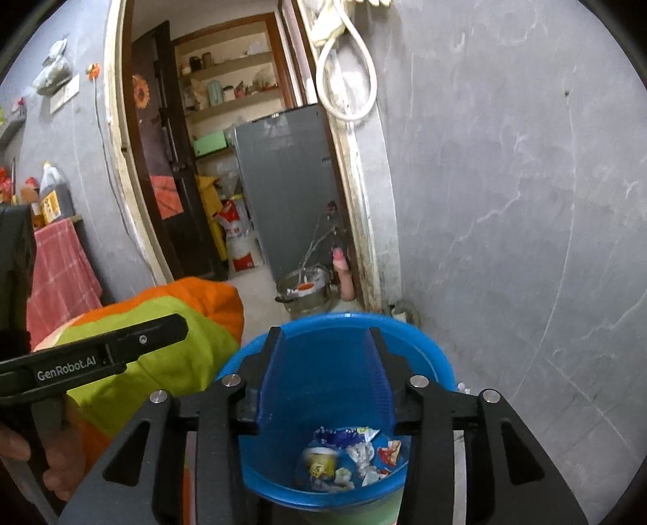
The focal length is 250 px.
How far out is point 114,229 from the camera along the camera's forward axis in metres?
0.599

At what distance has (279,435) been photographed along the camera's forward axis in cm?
32.6

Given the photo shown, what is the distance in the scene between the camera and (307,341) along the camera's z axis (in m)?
0.354

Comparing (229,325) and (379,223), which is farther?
(379,223)

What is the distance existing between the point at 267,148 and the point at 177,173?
2.319 feet

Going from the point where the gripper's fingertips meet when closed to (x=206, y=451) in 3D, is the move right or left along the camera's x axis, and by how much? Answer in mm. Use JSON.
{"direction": "left", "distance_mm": 31}

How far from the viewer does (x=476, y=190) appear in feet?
1.331

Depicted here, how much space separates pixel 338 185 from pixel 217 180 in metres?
1.080

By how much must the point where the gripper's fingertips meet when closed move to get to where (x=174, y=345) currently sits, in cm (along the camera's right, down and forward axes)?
(-16.3, 4.8, 10.2)

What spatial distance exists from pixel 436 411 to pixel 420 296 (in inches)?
31.20

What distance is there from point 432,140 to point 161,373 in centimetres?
64.4

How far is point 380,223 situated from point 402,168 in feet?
0.687

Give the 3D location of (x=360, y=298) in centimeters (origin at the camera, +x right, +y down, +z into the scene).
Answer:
(16.2, 12.0, 101.2)

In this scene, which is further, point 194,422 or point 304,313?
point 304,313

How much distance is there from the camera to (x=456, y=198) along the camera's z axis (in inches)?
18.78

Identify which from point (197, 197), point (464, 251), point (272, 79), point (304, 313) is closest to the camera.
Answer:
point (464, 251)

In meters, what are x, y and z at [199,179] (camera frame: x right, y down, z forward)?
(-0.805, -0.594, 1.424)

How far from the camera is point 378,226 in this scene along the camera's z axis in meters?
0.815

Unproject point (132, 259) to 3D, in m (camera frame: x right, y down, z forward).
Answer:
(-0.631, -0.035, 0.654)

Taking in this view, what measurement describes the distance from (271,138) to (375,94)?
551mm

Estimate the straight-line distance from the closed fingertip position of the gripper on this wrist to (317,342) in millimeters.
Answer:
239

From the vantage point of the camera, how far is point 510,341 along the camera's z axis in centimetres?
39.7

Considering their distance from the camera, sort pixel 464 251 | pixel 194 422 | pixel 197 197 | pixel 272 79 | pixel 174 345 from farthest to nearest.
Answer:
pixel 272 79, pixel 197 197, pixel 464 251, pixel 174 345, pixel 194 422

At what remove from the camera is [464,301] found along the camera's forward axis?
54.9 centimetres

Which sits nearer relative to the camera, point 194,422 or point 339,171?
point 194,422

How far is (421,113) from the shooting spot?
1.546 feet

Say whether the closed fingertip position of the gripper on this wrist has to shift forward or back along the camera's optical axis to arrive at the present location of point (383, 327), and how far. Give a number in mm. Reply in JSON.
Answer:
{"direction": "forward", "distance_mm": 191}
